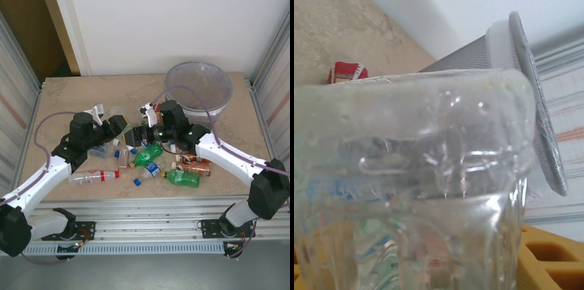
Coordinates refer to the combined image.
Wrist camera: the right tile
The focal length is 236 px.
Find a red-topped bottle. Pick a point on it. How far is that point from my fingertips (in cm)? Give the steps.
Where the fingertips would meet: at (421, 229), depth ≈ 9.4 cm
Red-topped bottle: at (346, 72), depth ≈ 34.9 cm
Ahead = object depth − fingertip depth = 34.9 − 9.4 = 25.5 cm
Right of the fingertips ≈ -10.9 cm
Down from the fingertips ≈ -14.0 cm
Distance = √(ahead² + right² + down²) = √(25.5² + (-10.9)² + (-14.0)²) = 31.1 cm
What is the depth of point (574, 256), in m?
0.06
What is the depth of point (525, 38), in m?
0.25
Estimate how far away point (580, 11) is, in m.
0.66
